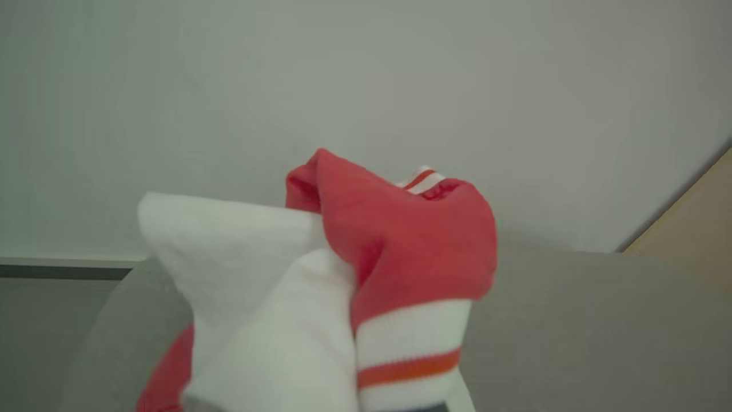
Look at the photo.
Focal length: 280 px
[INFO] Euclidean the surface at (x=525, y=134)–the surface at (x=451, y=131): 14.4 cm.
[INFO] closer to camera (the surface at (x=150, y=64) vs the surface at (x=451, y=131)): The surface at (x=150, y=64).
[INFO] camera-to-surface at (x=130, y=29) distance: 32.0 cm.
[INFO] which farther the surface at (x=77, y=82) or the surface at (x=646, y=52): The surface at (x=646, y=52).
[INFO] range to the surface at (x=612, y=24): 39.3 cm.
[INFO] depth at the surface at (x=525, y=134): 49.8 cm.
